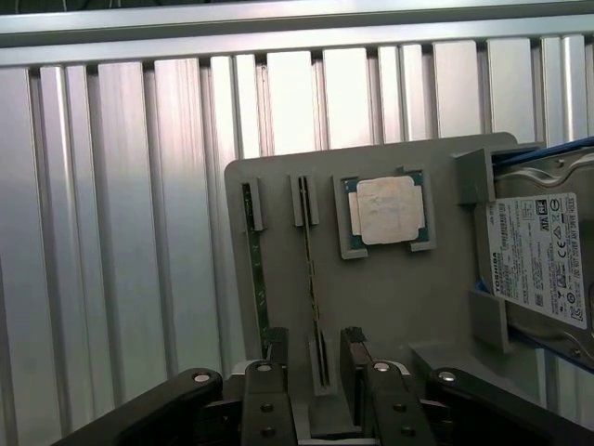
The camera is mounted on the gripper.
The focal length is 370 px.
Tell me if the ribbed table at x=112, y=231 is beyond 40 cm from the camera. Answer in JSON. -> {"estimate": false}
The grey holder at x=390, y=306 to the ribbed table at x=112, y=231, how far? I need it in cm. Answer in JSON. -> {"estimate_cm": 20.2}
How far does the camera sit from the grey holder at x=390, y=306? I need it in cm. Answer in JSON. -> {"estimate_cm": 25.3}
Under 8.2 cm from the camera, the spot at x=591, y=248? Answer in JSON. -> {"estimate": false}
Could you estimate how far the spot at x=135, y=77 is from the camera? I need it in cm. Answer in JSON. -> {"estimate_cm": 25.5}
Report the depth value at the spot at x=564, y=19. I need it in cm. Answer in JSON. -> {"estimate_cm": 26.1}
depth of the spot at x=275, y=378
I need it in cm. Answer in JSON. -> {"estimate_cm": 9.9}
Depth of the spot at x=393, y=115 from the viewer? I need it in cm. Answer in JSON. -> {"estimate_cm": 25.9}
